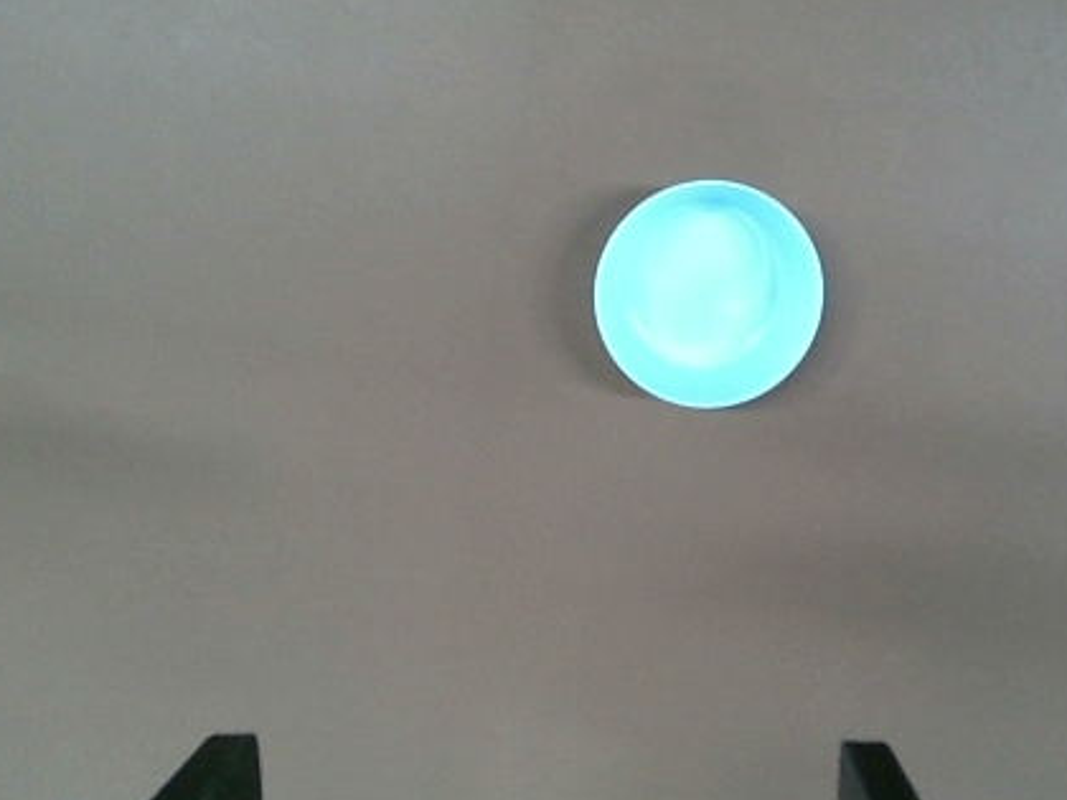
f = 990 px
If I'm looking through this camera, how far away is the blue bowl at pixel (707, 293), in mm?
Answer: Maybe 554 mm.
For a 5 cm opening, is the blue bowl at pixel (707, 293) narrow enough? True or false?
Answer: false
